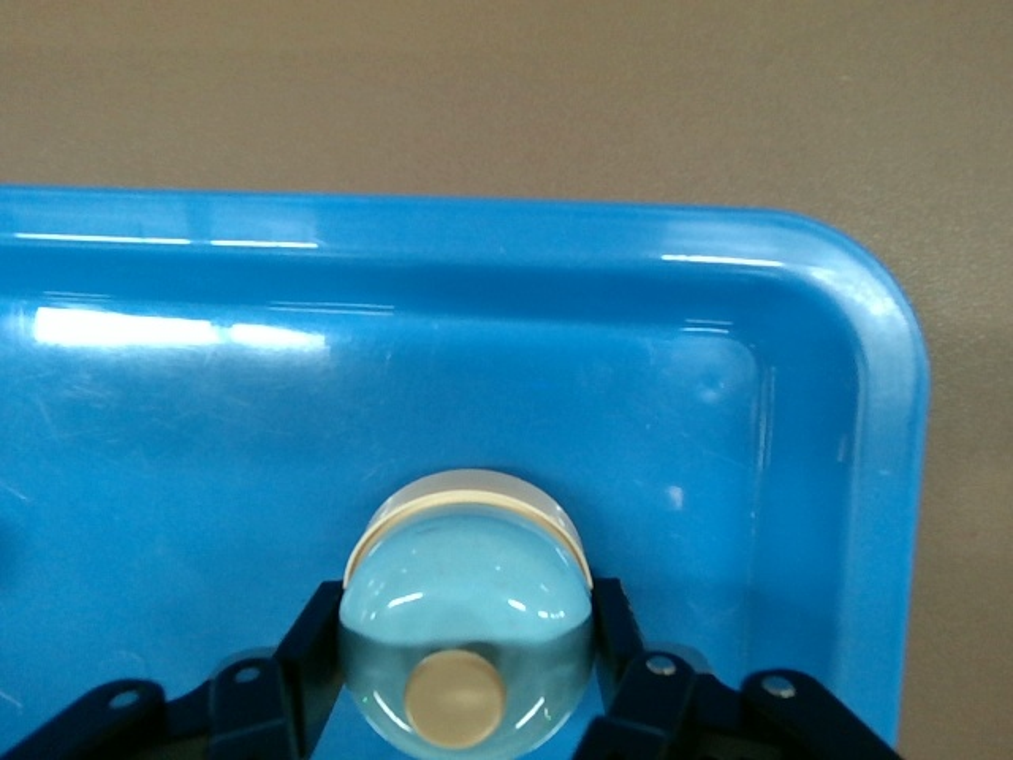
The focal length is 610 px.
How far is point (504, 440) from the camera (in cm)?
16.0
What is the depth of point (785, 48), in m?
0.152
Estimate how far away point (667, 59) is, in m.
0.154
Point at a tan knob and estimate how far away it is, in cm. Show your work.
Position in the image: (456, 700)
Edges: (404, 699), (505, 699)
Apparent size = 505 - 404 = 101 px
Actual size ≈ 1.9 cm
Depth = focal length * actual size / apparent size = 610 * 1.9 / 101 = 11.5 cm
